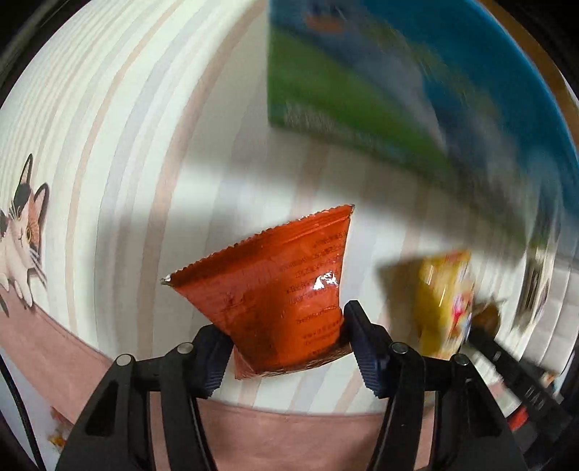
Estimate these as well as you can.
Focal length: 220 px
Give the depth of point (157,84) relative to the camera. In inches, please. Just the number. 4.2
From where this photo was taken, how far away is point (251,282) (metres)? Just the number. 0.079
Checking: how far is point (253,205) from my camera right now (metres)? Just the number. 0.125
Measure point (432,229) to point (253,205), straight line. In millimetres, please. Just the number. 125
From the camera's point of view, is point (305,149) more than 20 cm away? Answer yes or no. No.
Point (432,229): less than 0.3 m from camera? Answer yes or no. Yes.
